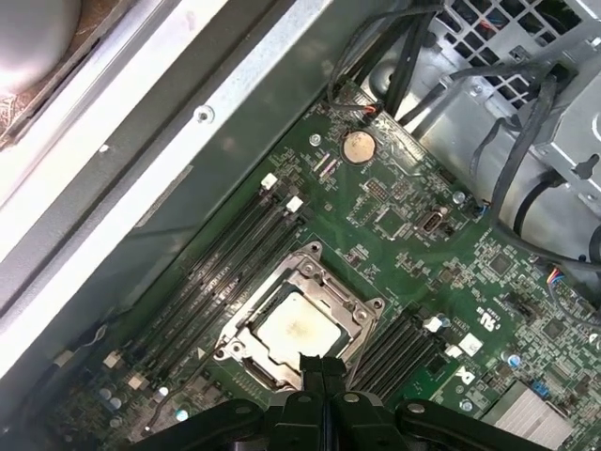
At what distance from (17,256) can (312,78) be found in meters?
0.152

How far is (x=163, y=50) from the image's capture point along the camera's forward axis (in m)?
0.261

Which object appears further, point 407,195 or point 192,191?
point 407,195

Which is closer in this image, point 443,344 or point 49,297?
point 49,297

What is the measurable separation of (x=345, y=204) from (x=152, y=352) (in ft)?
0.527

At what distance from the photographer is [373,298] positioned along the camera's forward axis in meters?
0.249

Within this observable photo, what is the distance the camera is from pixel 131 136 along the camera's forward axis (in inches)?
3.56

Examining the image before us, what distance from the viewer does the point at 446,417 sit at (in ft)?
0.335

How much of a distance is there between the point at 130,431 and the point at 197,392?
0.055m

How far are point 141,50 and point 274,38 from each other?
21.5 cm

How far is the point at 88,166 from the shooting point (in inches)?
3.57

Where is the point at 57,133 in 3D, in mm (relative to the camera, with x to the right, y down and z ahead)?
(-172, -69, 263)

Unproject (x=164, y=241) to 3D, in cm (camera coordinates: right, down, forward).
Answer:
(-6.8, 0.5, 19.0)

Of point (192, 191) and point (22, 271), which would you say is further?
point (192, 191)

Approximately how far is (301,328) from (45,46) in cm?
25.0

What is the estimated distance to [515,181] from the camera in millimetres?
258

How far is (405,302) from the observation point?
24.9 cm

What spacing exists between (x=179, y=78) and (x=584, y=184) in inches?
7.01

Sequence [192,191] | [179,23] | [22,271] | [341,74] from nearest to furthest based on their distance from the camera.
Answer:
[22,271], [192,191], [341,74], [179,23]

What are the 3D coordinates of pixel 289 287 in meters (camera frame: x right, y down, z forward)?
(-0.006, 0.037, 0.241)

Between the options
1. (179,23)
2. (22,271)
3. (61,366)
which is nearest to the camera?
(22,271)

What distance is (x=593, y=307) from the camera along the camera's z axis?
251 mm

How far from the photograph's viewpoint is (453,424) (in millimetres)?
99
